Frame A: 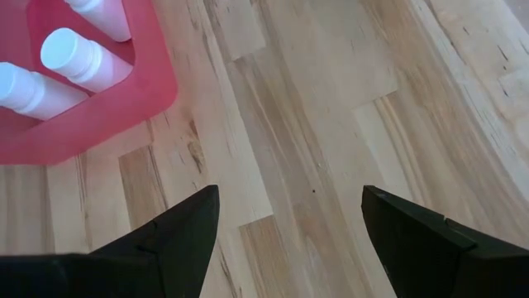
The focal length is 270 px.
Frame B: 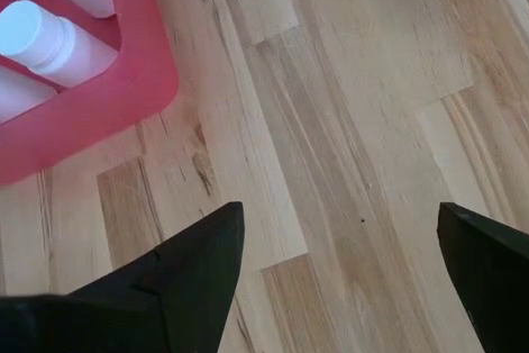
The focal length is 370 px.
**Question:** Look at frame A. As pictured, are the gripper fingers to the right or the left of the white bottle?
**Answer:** Right

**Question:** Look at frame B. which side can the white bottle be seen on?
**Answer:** Left

